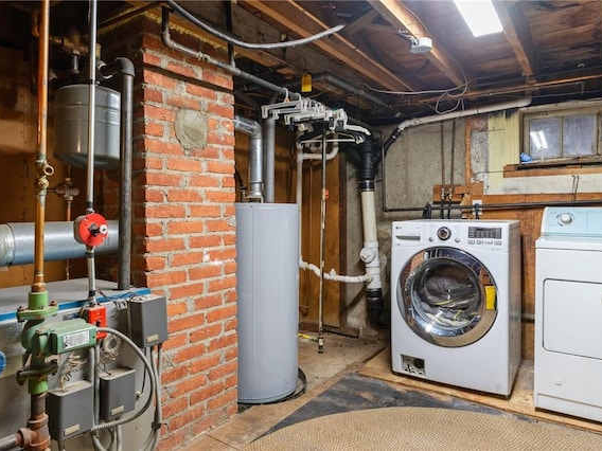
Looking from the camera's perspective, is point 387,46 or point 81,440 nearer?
point 81,440

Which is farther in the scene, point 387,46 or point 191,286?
point 387,46

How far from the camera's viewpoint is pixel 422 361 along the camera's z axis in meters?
2.72

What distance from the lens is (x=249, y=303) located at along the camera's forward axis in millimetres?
2331

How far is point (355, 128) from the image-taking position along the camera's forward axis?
299cm

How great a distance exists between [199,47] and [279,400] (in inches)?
78.2

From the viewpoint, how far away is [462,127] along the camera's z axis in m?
3.33

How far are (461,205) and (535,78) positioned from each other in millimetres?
1046

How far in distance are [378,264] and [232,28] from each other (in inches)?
88.6

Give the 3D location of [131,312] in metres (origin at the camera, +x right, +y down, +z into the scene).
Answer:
(-0.59, 0.30, 1.43)

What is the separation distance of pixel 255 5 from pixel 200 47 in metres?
0.37

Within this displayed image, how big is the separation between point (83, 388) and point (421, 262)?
207 cm

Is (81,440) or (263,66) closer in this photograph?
(81,440)

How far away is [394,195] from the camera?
3.62m

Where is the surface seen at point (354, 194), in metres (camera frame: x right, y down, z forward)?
(0.49, -0.29, 3.75)

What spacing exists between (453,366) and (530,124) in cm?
194

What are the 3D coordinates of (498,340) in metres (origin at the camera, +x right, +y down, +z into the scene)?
(1.19, 0.69, 2.43)

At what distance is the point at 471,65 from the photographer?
2.78 metres

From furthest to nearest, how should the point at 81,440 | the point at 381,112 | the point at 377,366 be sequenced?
the point at 381,112, the point at 377,366, the point at 81,440

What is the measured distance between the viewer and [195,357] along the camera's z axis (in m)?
2.00

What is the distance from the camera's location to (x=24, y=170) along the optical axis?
86.3 inches

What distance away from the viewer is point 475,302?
2.67 meters

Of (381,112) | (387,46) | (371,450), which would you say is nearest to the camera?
(371,450)
